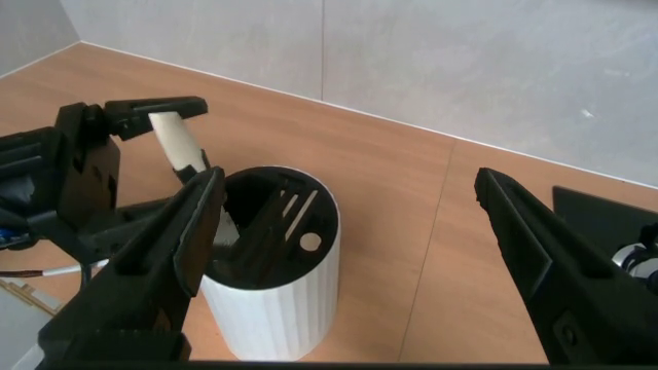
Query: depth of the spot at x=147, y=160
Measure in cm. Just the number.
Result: 66.0
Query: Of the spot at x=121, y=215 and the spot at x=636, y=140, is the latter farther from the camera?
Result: Yes
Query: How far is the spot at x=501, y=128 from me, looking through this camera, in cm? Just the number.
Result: 66.3
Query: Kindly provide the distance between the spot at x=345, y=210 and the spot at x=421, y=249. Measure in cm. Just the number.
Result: 13.6
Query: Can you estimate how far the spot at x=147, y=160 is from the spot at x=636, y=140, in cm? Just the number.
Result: 90.0
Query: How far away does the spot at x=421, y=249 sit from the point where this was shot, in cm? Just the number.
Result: 52.0
